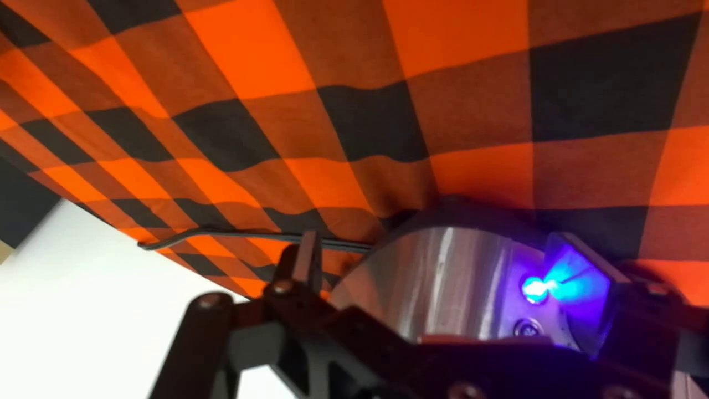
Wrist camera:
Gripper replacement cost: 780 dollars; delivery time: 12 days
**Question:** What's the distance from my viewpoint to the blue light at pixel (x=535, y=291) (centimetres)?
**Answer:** Approx. 14.9 cm.

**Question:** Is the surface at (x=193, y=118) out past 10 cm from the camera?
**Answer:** Yes.

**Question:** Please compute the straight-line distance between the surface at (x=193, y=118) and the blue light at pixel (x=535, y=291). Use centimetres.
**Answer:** Approx. 16.8 cm.

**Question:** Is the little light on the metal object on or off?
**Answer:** It's on.

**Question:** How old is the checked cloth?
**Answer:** I can't tell the cloth's age from the photo.

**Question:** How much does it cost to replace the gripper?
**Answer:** Replacing the gripper costs 780 dollars.

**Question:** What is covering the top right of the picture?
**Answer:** It's a piece of fabric with an orange and black check pattern.

